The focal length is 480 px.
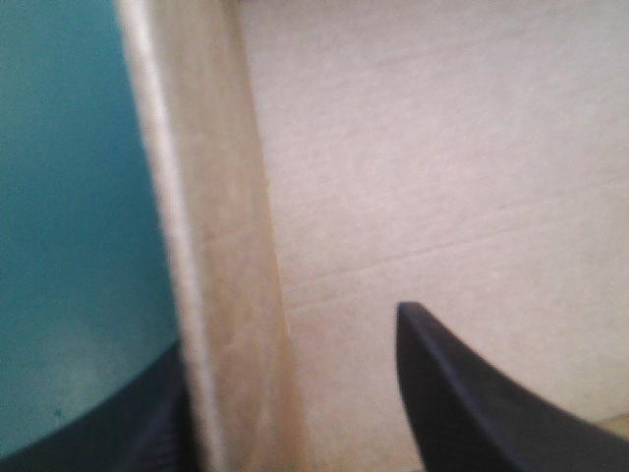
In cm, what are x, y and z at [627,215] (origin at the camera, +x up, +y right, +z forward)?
(-0.2, 11.4, 17.7)

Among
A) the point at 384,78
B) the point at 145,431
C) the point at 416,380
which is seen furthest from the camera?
the point at 384,78

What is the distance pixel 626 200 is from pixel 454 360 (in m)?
0.128

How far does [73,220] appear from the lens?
0.572ft

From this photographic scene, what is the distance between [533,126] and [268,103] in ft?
0.292

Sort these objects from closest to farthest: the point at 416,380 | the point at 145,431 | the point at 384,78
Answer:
the point at 145,431
the point at 416,380
the point at 384,78

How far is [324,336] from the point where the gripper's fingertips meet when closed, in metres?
0.045

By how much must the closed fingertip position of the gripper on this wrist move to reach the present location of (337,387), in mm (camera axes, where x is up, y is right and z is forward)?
(-29, 8, 46)

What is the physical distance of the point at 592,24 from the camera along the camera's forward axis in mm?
174

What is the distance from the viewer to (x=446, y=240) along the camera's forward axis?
165 millimetres

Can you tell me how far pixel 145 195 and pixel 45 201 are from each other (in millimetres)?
35

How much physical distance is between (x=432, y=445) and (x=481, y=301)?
8.2 cm

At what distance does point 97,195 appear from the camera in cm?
17.4

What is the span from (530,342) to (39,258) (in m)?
0.175

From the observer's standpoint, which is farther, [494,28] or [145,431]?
[494,28]

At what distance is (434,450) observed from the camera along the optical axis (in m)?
0.093

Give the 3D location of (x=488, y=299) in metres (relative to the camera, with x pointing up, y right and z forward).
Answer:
(-0.030, 0.061, 0.167)

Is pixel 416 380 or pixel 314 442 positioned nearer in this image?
pixel 416 380

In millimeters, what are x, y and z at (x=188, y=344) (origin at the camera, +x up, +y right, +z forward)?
(-26, -24, 96)

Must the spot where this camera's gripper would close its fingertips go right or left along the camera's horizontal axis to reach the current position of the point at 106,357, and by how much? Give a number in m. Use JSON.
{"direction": "left", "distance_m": 0.076}

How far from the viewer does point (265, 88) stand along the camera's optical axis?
0.519 ft

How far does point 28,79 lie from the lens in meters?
0.172

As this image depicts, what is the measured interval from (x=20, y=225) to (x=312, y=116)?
110mm

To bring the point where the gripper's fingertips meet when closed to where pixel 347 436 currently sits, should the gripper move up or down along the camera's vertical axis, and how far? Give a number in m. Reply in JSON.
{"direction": "down", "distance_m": 0.046}

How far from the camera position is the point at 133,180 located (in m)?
0.174

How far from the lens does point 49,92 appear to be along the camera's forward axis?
172mm

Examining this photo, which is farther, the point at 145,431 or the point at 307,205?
the point at 307,205
